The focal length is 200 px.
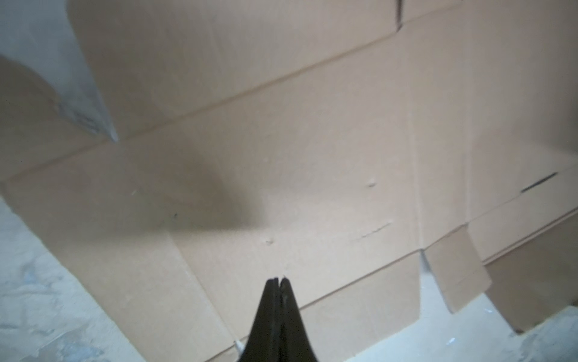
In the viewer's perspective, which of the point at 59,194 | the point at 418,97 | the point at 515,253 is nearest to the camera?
the point at 59,194

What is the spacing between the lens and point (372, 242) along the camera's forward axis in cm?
15.0

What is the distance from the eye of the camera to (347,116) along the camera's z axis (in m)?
0.12

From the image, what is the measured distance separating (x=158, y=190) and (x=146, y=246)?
0.03m

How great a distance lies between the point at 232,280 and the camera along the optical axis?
0.431 ft

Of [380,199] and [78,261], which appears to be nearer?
[78,261]

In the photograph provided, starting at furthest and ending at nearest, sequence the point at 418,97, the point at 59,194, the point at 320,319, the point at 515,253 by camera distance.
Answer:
the point at 515,253
the point at 320,319
the point at 418,97
the point at 59,194

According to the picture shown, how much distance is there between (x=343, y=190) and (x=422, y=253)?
0.10 m

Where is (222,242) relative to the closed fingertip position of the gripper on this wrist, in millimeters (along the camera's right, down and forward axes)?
(-33, -13, 28)

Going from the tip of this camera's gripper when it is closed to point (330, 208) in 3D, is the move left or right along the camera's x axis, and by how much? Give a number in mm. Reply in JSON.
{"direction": "right", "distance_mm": 36}

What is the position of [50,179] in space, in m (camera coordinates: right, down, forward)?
(-0.106, 0.002, 0.094)

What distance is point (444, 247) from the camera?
168mm

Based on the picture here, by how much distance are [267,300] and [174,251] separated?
0.225 feet

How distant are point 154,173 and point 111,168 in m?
0.02

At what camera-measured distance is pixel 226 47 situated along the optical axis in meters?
0.10

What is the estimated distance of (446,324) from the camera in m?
0.20

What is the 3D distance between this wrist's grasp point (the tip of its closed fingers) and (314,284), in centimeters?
6.4

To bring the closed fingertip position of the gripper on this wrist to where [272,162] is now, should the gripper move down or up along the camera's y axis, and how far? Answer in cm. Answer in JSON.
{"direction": "up", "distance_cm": 5.8}

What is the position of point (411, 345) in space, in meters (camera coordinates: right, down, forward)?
(0.131, 0.156, 0.198)

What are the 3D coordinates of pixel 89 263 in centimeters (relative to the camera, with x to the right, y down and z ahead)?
(-10.1, 4.4, 10.8)

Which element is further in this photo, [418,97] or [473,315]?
[473,315]

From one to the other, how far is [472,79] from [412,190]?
0.08m

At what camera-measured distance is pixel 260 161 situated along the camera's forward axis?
0.11 metres

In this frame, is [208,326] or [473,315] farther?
[473,315]

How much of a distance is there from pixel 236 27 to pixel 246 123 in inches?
1.62

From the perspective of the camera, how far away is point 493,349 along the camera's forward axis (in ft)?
0.79

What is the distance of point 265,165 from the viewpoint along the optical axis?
0.12m
